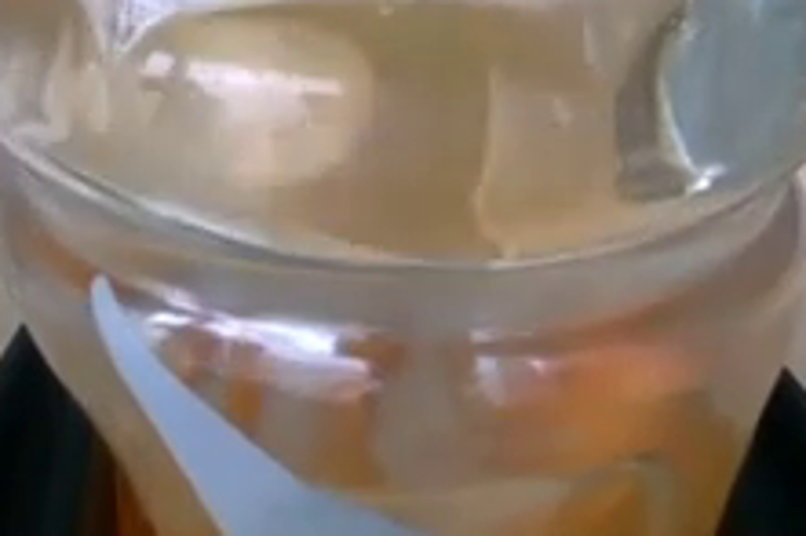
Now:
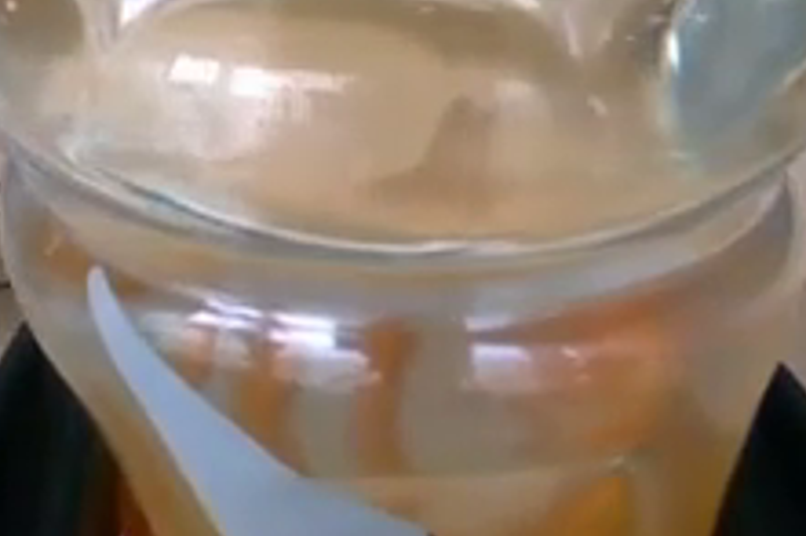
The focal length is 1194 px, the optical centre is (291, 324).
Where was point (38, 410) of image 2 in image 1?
on the gripper
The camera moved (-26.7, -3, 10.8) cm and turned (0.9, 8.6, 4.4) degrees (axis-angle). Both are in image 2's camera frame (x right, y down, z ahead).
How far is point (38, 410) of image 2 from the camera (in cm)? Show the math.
Same point in image 1: it moves with the camera, so can't triangulate
Depth by eye ≈ 10.0 cm
